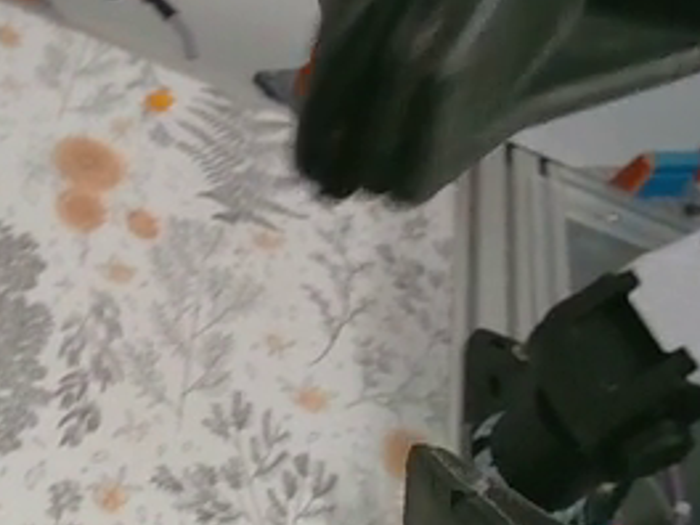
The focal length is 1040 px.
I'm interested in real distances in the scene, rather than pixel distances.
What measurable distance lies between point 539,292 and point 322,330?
0.185m

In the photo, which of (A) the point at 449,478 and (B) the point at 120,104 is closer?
(A) the point at 449,478

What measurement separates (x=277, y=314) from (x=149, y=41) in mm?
291

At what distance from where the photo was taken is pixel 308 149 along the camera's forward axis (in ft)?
0.267

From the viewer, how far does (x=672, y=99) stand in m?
0.814

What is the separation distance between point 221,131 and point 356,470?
262mm

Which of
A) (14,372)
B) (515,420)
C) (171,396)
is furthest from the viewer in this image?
(515,420)

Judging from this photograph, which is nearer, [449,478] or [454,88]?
[454,88]

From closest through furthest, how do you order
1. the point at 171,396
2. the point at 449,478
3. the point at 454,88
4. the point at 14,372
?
1. the point at 454,88
2. the point at 449,478
3. the point at 14,372
4. the point at 171,396

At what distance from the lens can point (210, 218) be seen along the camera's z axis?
2.147 ft

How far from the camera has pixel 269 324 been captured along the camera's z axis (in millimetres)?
617

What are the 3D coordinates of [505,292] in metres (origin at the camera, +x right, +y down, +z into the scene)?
(0.101, 0.022, 0.732)

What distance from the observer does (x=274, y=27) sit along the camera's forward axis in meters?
0.793

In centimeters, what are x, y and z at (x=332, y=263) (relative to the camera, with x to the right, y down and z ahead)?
(-1.3, 0.1, 67.5)

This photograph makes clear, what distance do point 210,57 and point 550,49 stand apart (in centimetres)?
72.0

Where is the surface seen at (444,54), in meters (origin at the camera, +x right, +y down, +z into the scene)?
(0.006, -0.015, 0.078)

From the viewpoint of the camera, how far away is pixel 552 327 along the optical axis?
1.812 ft

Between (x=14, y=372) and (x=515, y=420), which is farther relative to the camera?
(x=515, y=420)

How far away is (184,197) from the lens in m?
0.654

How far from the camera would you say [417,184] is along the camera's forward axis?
0.268 ft

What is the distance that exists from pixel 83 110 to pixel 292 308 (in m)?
0.191

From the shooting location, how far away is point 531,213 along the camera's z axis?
2.642ft

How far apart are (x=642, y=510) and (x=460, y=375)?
13.2 cm
